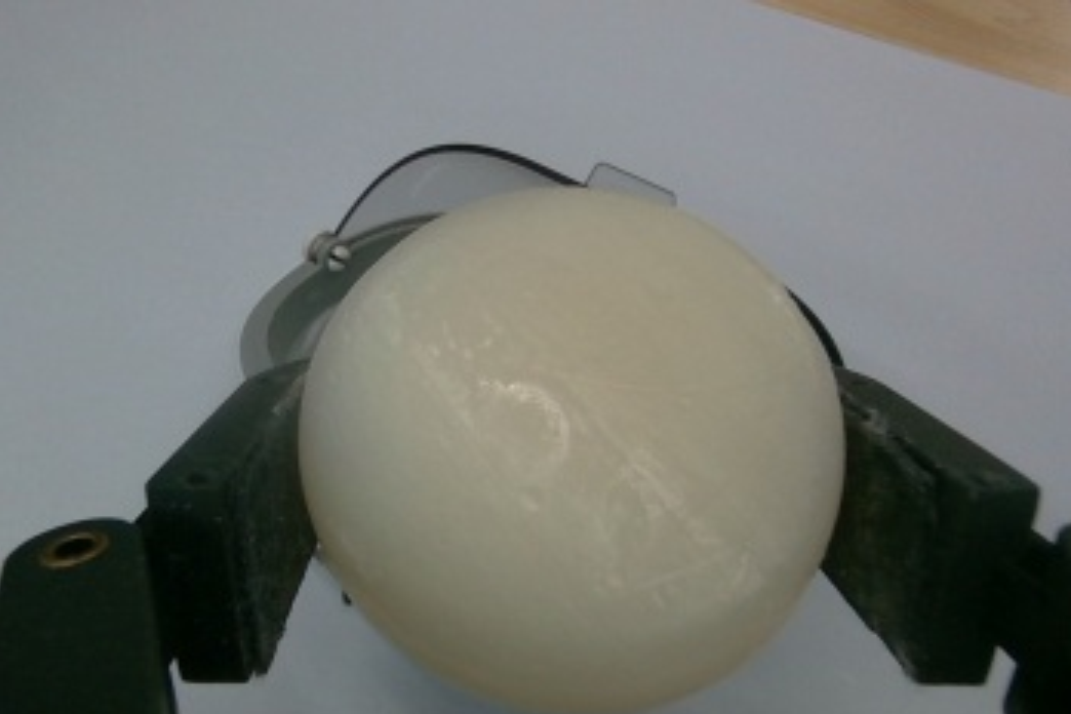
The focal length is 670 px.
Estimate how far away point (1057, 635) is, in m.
0.06
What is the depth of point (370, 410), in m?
0.07
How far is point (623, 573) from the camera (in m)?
0.07
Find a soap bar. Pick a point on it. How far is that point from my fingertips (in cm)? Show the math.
Where the fingertips would meet: at (553, 407), depth ≈ 11.2 cm
Soap bar: at (570, 450), depth ≈ 6.9 cm
Ahead = object depth − fingertip depth = 6.9 − 11.2 = -4.3 cm
Right of the fingertips ≈ -0.2 cm
Down from the fingertips ≈ 0.2 cm
Total distance = √(ahead² + right² + down²) = √((-4.3)² + (-0.2)² + 0.2²) = 4.3 cm
